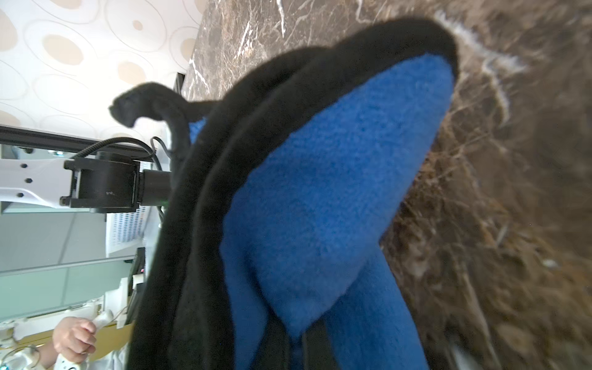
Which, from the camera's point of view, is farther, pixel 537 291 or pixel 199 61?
pixel 199 61

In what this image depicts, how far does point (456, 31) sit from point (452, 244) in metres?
0.090

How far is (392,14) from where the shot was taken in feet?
0.387

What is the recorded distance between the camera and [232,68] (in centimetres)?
28.2

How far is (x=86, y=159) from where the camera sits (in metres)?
0.298

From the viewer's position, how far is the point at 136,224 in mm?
706

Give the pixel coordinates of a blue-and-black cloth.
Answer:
[320, 191]

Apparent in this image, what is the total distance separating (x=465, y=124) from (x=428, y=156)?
1.8 cm

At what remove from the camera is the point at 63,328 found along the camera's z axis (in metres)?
0.576

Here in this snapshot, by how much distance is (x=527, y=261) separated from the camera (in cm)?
7.4

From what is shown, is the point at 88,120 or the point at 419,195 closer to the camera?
the point at 419,195

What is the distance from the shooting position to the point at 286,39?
19.2 cm

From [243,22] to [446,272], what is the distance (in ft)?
1.037

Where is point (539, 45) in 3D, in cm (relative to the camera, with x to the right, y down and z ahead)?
(8.9, -4.7, 7.6)

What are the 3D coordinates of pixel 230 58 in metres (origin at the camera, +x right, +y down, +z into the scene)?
(-0.089, -0.162, 0.287)

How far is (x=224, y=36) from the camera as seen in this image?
1.025 ft

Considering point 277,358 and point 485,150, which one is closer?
point 277,358
